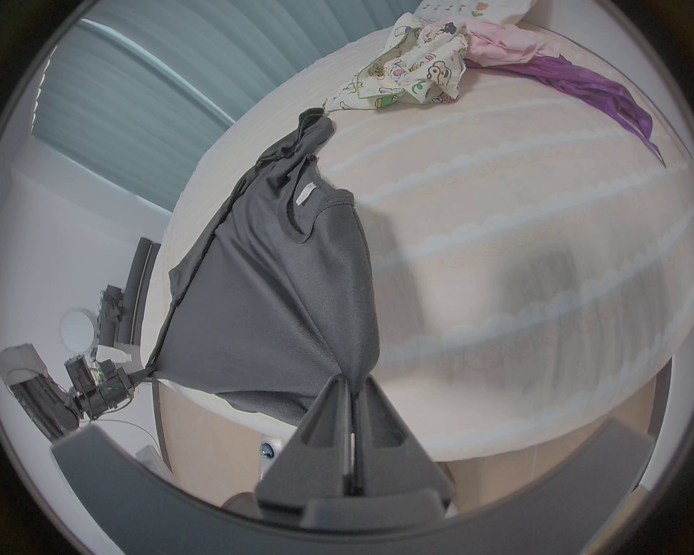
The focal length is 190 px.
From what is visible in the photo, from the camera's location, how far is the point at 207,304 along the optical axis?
27.3 cm

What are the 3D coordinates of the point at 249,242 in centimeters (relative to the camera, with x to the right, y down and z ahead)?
(-13.5, -4.9, 24.1)

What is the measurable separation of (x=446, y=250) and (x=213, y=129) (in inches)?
76.93

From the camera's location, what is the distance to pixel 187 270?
351 millimetres

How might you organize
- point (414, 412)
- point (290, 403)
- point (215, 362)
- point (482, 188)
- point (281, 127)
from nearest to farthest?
point (414, 412), point (482, 188), point (290, 403), point (215, 362), point (281, 127)

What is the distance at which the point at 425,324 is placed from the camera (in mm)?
132

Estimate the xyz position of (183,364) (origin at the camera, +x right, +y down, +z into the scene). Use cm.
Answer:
(-30.7, 16.2, 26.5)

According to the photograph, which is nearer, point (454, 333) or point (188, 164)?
point (454, 333)

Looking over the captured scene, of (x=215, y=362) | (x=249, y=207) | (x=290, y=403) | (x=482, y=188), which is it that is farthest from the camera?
(x=249, y=207)

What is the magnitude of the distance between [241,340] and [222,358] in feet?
0.188

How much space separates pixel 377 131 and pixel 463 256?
0.209 m

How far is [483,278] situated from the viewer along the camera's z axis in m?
0.121

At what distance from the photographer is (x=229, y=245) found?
26.7cm

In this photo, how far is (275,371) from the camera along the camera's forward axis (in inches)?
6.85

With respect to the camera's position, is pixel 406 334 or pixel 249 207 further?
pixel 249 207

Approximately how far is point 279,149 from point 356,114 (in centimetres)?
14.8

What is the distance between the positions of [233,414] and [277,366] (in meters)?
0.133

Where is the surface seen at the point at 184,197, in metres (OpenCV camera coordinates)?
(-0.953, -0.476, 0.831)

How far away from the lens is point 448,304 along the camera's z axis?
128 millimetres

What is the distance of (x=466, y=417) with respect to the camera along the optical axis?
0.098 meters

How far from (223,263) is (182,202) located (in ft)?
3.212

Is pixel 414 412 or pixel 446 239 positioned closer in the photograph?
pixel 414 412

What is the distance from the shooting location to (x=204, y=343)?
25.0 cm
